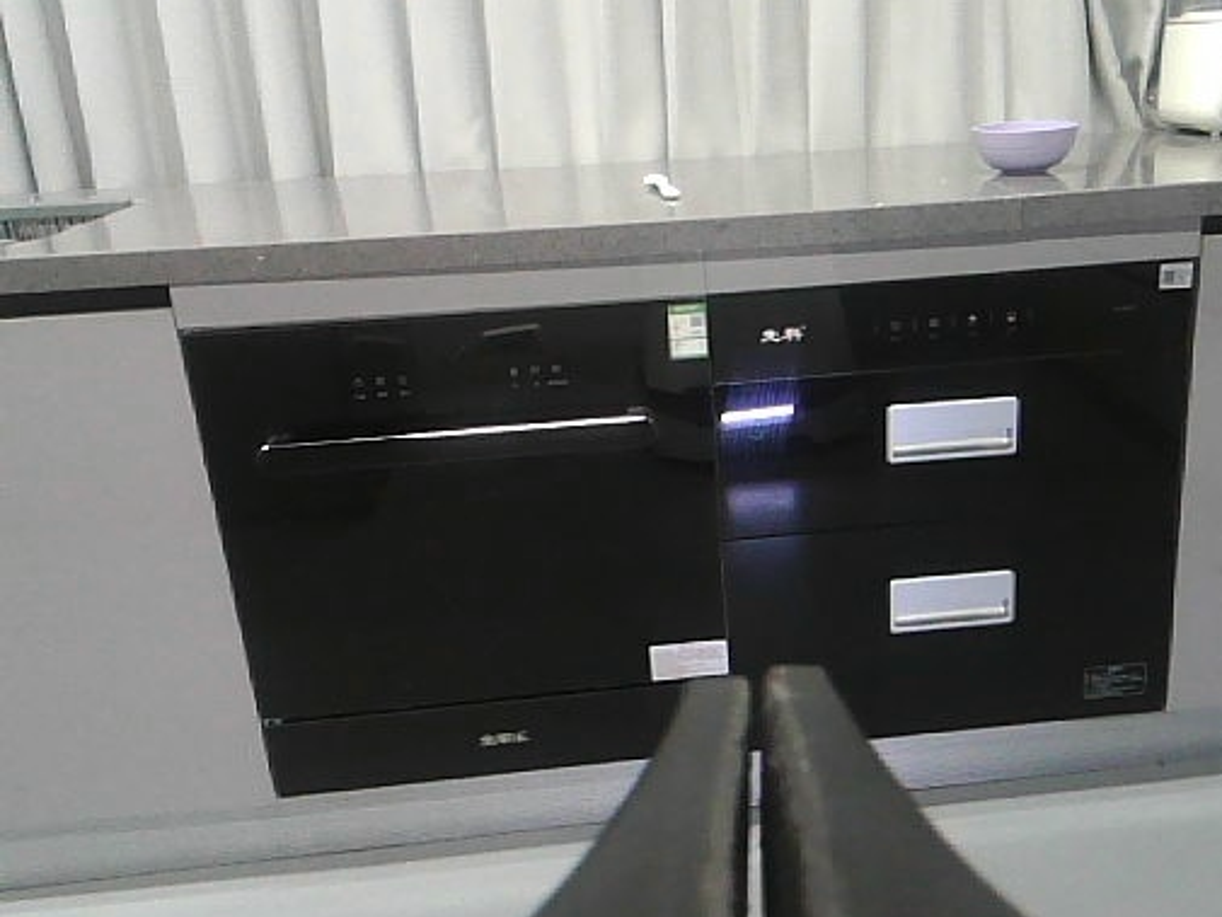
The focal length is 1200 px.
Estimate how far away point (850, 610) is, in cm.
153.2
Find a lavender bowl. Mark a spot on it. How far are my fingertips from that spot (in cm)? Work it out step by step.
Where the fingertips would meet: at (748, 753), depth ≈ 12.0 cm
Lavender bowl: at (1022, 143), depth ≈ 156.8 cm
Forward = object depth − fingertip depth = 156.8 − 12.0 = 144.8 cm
Right of the fingertips ≈ 35.8 cm
Down from the fingertips ≈ -42.9 cm
Straight-line distance = √(forward² + right² + down²) = √(144.8² + 35.8² + (-42.9)²) = 155.2 cm
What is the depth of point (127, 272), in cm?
128.1
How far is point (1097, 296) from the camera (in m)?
1.421
